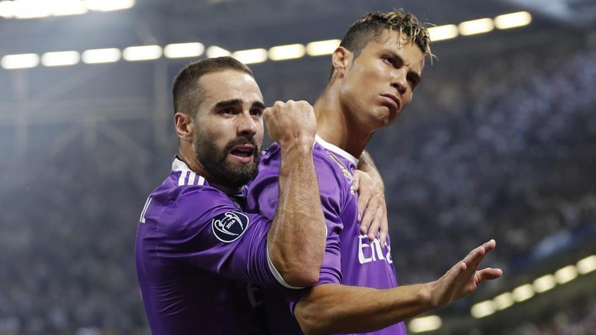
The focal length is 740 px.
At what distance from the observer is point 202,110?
9.68 feet

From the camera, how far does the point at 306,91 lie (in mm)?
21594

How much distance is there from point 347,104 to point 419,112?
17478 millimetres

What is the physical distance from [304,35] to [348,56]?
60.6 feet

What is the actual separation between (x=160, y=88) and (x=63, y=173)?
3638 mm

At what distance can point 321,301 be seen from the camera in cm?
232

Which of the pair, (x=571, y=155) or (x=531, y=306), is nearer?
(x=531, y=306)

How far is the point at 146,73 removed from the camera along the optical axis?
22359 millimetres

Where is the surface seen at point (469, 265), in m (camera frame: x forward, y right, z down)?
(2.10, 0.48, 0.28)

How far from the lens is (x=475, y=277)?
85.9 inches

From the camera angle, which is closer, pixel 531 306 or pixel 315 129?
pixel 315 129

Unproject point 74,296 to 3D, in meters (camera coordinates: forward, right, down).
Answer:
(16.52, -4.96, 2.85)

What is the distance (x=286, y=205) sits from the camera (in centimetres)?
239

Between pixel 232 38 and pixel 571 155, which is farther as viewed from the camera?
pixel 232 38

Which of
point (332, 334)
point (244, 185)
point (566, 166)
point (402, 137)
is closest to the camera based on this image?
point (332, 334)

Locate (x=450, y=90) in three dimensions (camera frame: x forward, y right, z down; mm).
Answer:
(20391, 4181, -2121)

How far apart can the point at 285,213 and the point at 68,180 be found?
1930cm

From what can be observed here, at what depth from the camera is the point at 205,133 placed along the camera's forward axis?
293 cm

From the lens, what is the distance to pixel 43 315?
16.1 m

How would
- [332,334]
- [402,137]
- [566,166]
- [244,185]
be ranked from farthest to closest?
[402,137], [566,166], [244,185], [332,334]

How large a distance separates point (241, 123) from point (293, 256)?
0.77 meters

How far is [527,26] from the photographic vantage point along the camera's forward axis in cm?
2019

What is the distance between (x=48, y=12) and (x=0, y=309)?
723 cm
